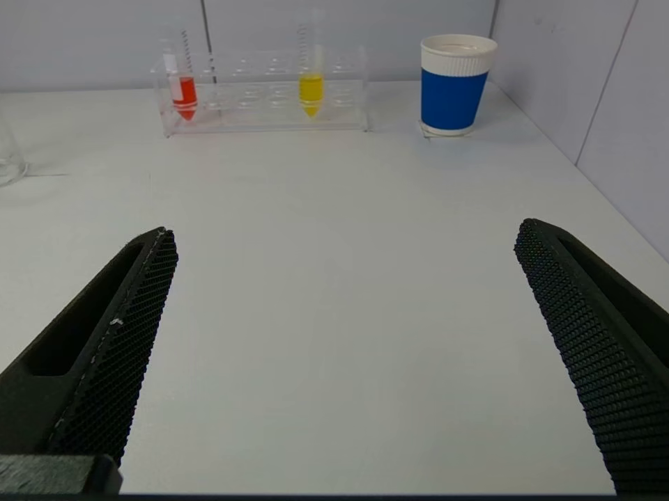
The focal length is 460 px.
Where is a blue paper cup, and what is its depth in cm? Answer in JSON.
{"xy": [458, 54], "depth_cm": 43.9}
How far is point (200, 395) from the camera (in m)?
0.25
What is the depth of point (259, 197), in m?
0.41
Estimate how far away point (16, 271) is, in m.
0.34
